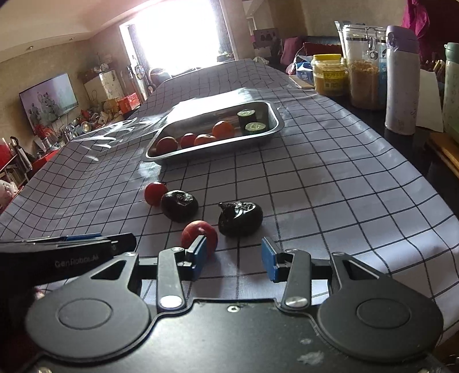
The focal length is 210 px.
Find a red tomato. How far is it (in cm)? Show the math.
Position in the image: (155, 193)
Endpoints: (148, 204), (160, 182)
Size in pixels = √((160 − 148)² + (204 − 182)²) = 25 px
Physical size ≈ 3.3 cm
Distance = focal length × physical size ÷ size in pixels = 210 × 3.3 ÷ 25 = 27.7 cm
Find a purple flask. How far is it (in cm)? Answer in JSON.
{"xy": [402, 80], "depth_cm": 22.9}
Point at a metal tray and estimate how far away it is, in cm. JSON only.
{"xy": [275, 128], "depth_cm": 31.3}
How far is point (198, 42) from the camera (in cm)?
365.8
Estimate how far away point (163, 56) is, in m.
3.750
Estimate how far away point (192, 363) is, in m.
0.034
